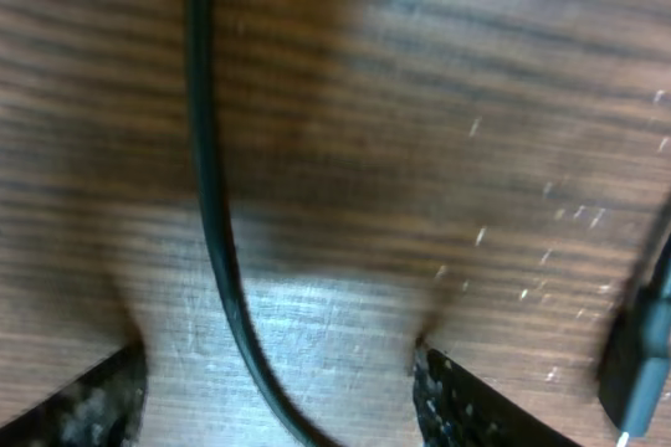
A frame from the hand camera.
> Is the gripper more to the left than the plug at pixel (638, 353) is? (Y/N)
Y
